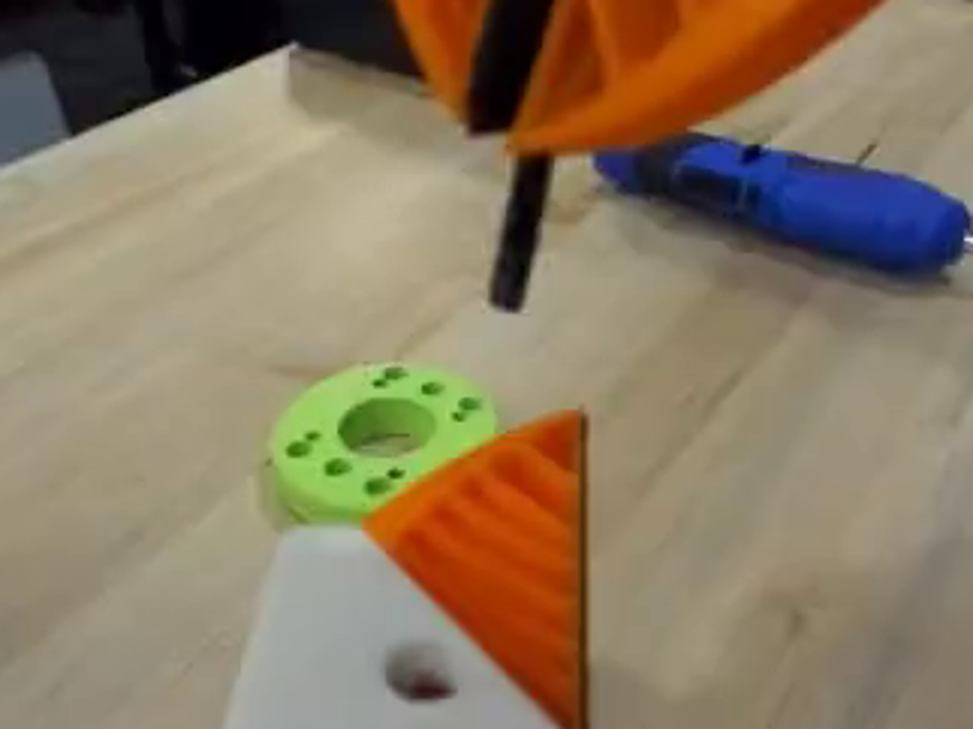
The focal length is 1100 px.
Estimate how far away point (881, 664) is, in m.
0.363
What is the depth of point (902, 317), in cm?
52.9
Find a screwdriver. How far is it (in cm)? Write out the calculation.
Pixel: (863, 215)
Edges: (793, 242), (813, 160)
Apparent size = √((813 − 793)² + (242 − 160)²) = 84 px
Real size ≈ 4.2 cm
Distance = focal length × real size / apparent size = 1100 × 4.2 / 84 = 55.0 cm
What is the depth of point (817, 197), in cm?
55.0
